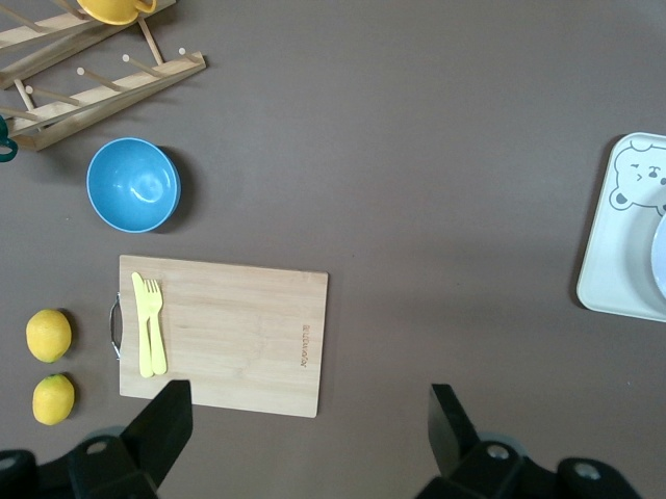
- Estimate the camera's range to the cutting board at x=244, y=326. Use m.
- 0.639 m or so.
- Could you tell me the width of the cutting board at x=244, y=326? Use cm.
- 32.4 cm, roughly.
